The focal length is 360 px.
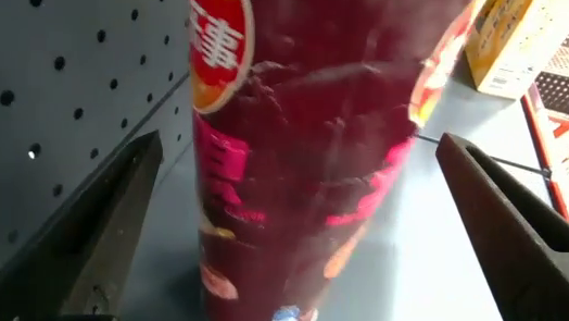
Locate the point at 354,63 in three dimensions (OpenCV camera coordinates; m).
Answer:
(0.014, -0.019, 0.071)

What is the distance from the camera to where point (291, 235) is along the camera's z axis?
0.106 m

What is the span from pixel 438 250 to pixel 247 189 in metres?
0.182

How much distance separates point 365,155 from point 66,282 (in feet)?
0.232

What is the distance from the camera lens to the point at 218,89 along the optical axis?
8.2cm

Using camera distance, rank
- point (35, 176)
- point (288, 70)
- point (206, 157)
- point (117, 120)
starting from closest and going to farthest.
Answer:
point (288, 70) → point (206, 157) → point (35, 176) → point (117, 120)

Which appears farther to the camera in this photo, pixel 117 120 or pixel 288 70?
pixel 117 120

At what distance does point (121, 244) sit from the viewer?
8.8 centimetres

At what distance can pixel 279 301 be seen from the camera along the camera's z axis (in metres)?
0.132

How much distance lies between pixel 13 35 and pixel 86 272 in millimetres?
87

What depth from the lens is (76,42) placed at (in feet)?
0.447

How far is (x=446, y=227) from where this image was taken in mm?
248

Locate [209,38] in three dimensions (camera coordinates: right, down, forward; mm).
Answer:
(-16, -26, 76)

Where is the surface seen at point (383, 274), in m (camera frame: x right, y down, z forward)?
(0.058, 0.067, 0.211)

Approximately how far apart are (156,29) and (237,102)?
13.5 cm

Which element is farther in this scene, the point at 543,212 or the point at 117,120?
the point at 117,120

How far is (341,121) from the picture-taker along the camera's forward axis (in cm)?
8.0

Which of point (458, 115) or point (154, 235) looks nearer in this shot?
point (154, 235)

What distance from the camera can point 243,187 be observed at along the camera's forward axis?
0.317ft

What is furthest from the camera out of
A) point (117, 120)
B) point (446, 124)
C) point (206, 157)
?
point (446, 124)

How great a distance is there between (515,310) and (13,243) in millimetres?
167

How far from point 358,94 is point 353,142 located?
0.013 metres

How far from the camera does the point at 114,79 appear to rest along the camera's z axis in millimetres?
167
